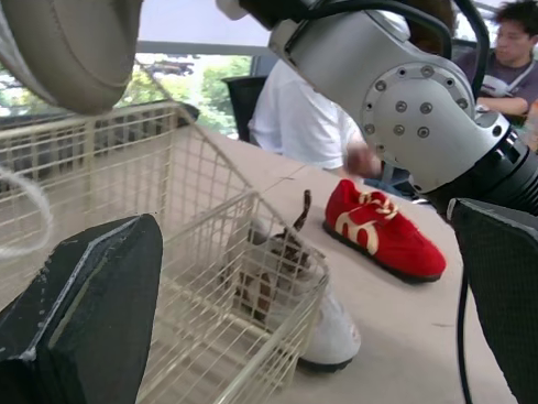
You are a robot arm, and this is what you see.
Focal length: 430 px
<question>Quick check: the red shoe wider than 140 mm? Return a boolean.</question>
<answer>False</answer>
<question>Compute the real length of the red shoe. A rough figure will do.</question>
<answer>The estimated length of the red shoe is 156 mm.</answer>
